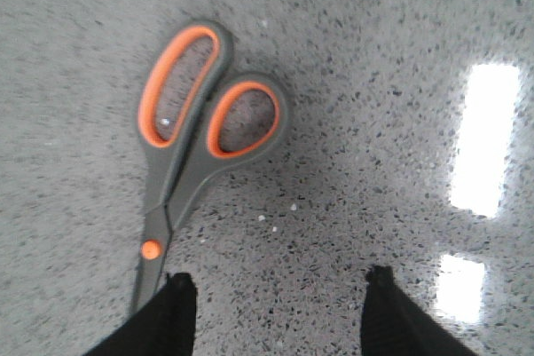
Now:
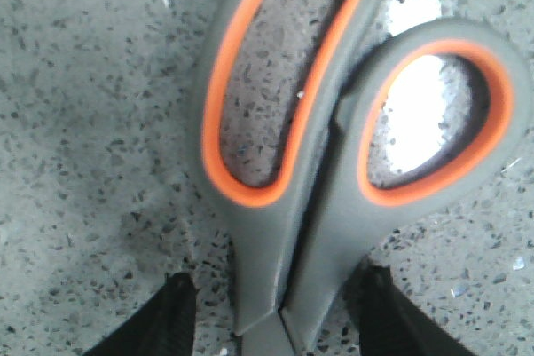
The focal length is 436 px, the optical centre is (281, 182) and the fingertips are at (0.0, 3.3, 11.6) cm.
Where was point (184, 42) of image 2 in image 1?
[146, 65]
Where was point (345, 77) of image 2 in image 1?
[210, 92]
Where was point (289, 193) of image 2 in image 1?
[174, 143]
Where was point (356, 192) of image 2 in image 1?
[205, 147]
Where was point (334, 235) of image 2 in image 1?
[194, 169]
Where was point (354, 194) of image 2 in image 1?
[204, 148]
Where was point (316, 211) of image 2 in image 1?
[187, 155]
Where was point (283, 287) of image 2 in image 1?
[168, 193]
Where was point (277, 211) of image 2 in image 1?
[168, 151]
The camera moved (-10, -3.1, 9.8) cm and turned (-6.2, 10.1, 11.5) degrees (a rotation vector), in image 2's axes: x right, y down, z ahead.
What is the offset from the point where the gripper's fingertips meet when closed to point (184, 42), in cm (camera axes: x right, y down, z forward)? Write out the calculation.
In image 1: (146, 65)
Lens distortion: small
Corrected for the turn = (146, 65) rotated by (6.2, -10.1, -11.5) degrees = (21, 42)
Shift in x = 21 - 184 = -163 px
Pixels from centre = 21 - 281 = -260 px
Depth = (focal length · move right - pixels from centre · move ahead) / shift = (436 · (-10) - (-260) · 9.8) / (-163) = (-4360 - (-2548)) / (-163) = -1812 / (-163) = 11.1 cm
Right of the camera = (x - centre x) · depth / focal length = (184 - 281) · 11.1 / 436 = -2.5 cm
Down from the camera = (y - centre y) · depth / focal length = (42 - 182) · 11.1 / 436 = -3.6 cm
Offset = (right, down, depth) - fingertips = (-2.5, -3.6, 11.1) - (0.0, 3.3, 11.6) = (-2.5, -6.9, -0.5) cm
Between the fingers? no
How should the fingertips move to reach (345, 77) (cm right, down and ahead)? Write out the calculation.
In image 1: (210, 92)
Lens distortion: small
Corrected for the turn = (210, 92) rotated by (6.2, -10.1, -11.5) degrees = (102, 61)
Shift in x = 102 - 345 = -243 px
Pixels from centre = 102 - 281 = -179 px
Depth = (focal length · move right - pixels from centre · move ahead) / shift = (436 · (-10) - (-179) · 9.8) / (-243) = (-4360 - (-1754.2)) / (-243) = -2605.8 / (-243) = 10.7 cm
Right of the camera = (x - centre x) · depth / focal length = (345 - 281) · 10.7 / 436 = 1.6 cm
Down from the camera = (y - centre y) · depth / focal length = (77 - 182) · 10.7 / 436 = -2.6 cm
Offset = (right, down, depth) - fingertips = (1.6, -2.6, 10.7) - (0.0, 3.3, 11.6) = (1.6, -5.9, -0.9) cm
Between the fingers? no
